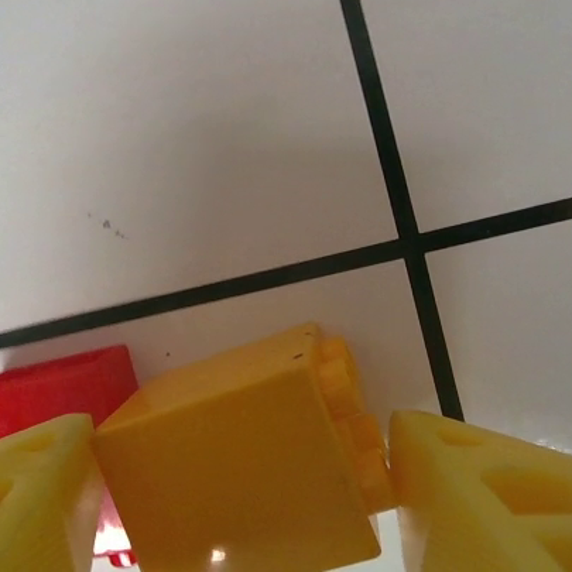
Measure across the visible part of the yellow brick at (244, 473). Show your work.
Real size ~ 4.4 cm
Edges: (120, 517), (377, 427)
Size in the image = sqrt((377 - 120)**2 + (517 - 427)**2) = 272 px
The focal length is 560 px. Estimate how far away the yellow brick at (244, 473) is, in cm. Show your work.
Distance = focal length * real size / size in the image = 560 * 4.4 / 272 = 9.1 cm
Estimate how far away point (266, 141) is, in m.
0.113
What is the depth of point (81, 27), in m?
0.118
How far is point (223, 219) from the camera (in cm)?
11.6
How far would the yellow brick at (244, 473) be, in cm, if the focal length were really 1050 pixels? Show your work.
Distance = focal length * real size / size in the image = 1050 * 4.4 / 272 = 17.0 cm
